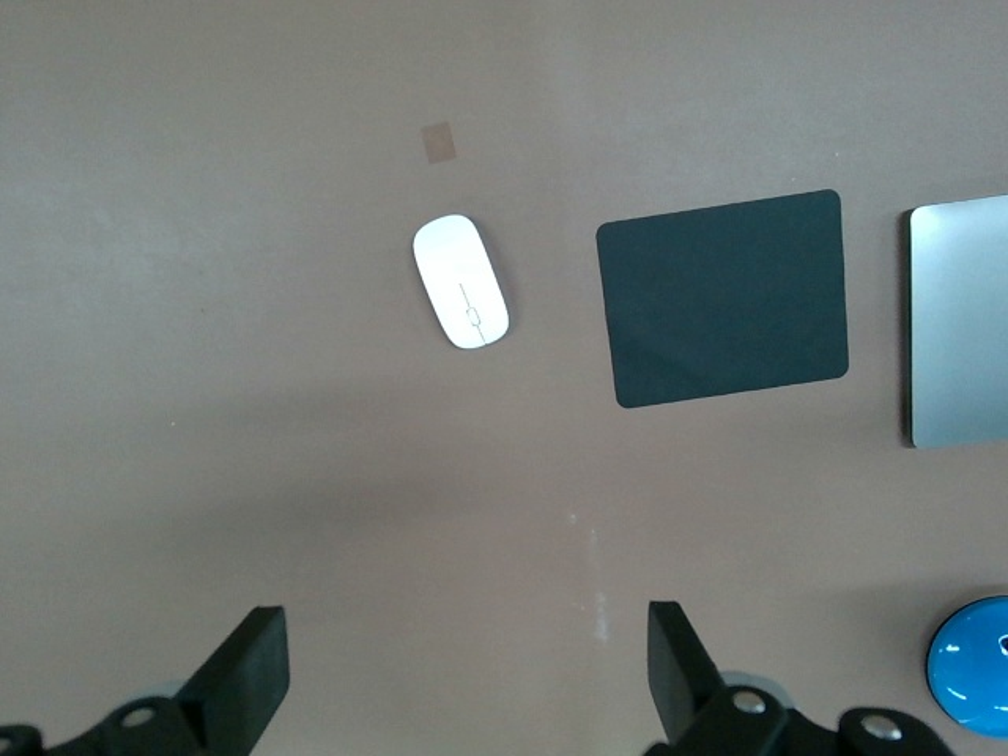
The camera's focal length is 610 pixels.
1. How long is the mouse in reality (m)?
0.112
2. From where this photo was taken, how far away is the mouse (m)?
0.513
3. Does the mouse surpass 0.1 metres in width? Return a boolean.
false
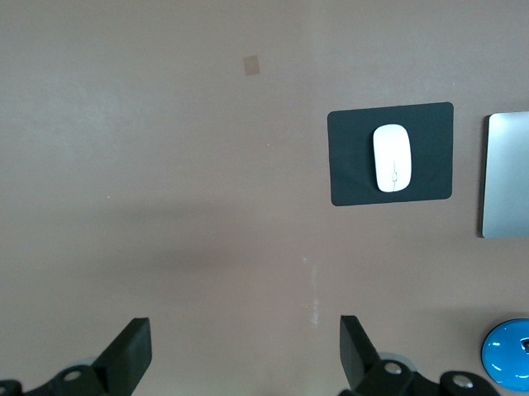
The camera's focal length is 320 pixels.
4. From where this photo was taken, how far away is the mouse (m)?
0.521
